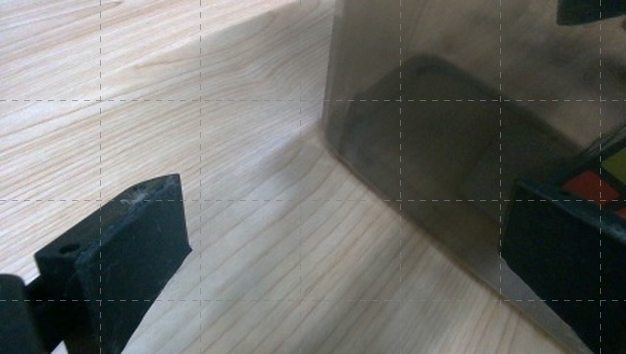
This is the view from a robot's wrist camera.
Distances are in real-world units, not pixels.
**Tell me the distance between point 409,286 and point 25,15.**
Approximately 25.0 cm

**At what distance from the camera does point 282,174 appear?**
Approximately 15.2 cm

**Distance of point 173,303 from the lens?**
Approximately 11.6 cm

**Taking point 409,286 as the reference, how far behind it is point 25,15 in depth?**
Approximately 4.8 cm

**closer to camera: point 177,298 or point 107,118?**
Point 177,298

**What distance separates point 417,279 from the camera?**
Approximately 13.5 cm

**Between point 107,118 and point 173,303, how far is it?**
Approximately 9.6 cm

